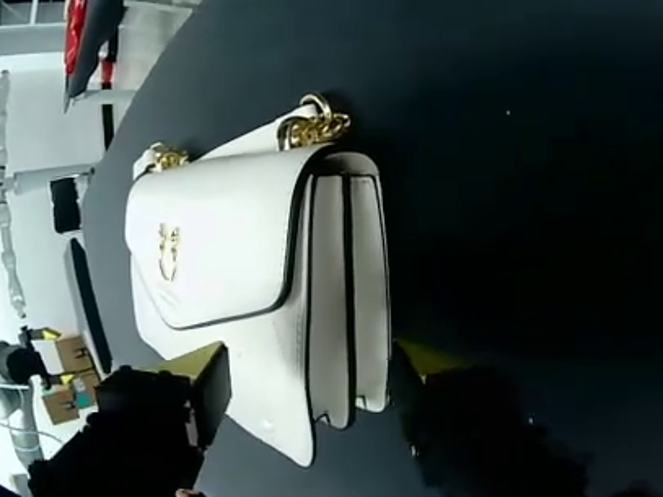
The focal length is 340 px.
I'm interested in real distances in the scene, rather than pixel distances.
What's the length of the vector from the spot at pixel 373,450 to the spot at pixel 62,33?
4160 mm.
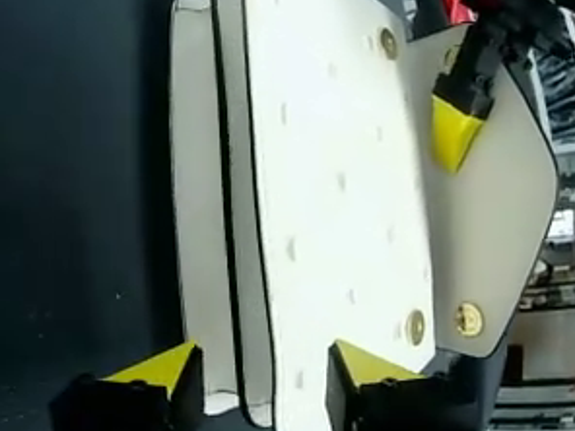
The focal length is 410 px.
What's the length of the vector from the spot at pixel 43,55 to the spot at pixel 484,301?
232 mm.
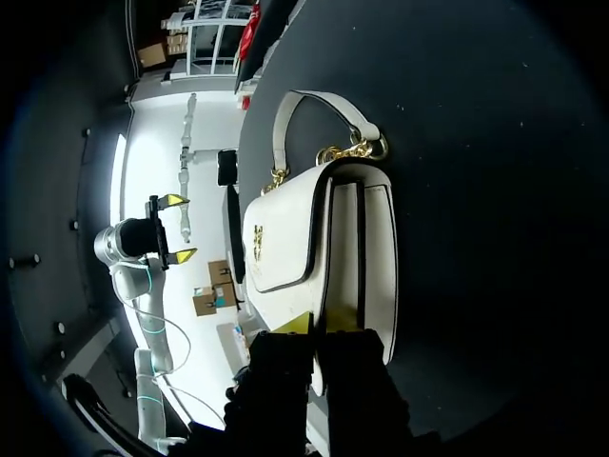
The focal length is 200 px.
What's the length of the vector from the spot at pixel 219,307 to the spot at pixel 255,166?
2356 mm.
